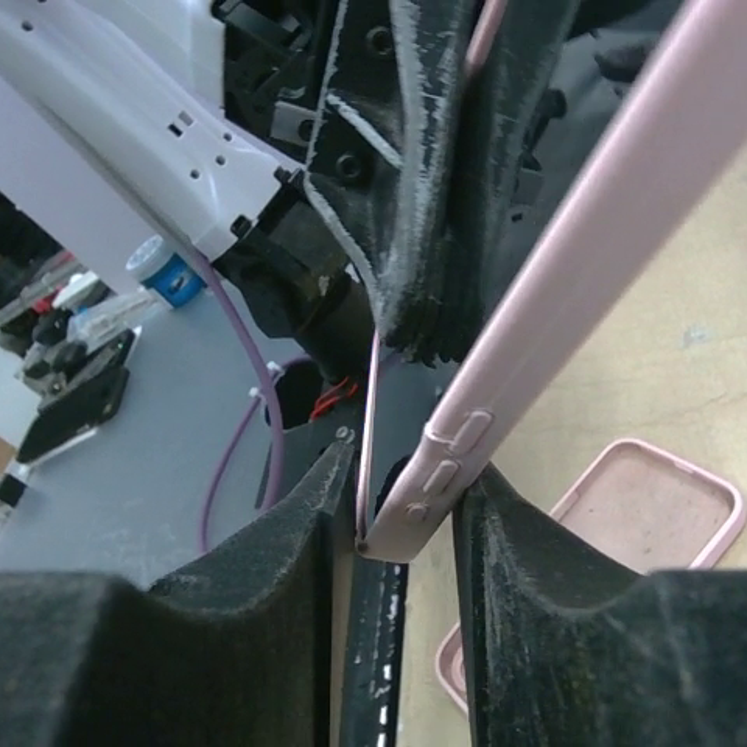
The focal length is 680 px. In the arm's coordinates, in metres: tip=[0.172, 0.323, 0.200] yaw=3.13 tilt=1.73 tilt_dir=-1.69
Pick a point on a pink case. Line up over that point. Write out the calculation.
Pink case: pixel (671, 529)
Spot straight below the gripper: (668, 745)
Offset right in the image ≈ 0.029 m
Offset up in the image ≈ 0.085 m
Image right, in the arm's axes = (cos(yaw), sin(yaw)) = (cos(3.13), sin(3.13)) = (-1.000, 0.012)
Image up, in the arm's axes = (-sin(yaw), cos(yaw)) = (-0.012, -1.000)
Move = offset right · image right + offset up · image up = 0.029 · (-1.000, 0.012) + 0.085 · (-0.012, -1.000) = (-0.030, -0.085) m
New position = tip + move = (0.172, 0.323) + (-0.030, -0.085) = (0.142, 0.238) m
Distance to move = √((-0.030)² + (-0.085)²) = 0.090 m
Lined up to begin with (within 0.02 m)? 0.090 ≥ 0.02, so no
